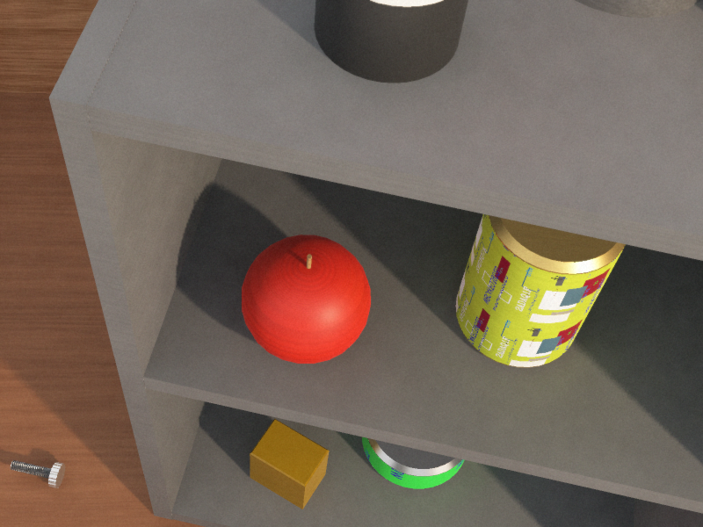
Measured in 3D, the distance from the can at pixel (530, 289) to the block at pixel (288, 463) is twenty-nine centimetres.
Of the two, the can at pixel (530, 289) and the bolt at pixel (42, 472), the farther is the bolt.
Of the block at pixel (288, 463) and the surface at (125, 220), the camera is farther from the block at pixel (288, 463).
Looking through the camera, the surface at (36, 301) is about eighty-six centimetres away.
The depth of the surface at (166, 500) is seventy-three centimetres.
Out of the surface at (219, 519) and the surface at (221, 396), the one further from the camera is the surface at (219, 519).
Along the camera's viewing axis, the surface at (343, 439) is eighty centimetres out.
